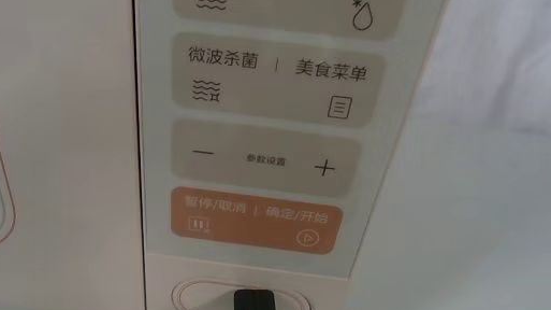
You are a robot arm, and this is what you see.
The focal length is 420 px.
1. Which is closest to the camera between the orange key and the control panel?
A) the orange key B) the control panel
B
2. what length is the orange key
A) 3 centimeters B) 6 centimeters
B
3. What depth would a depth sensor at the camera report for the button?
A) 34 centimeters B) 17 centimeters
B
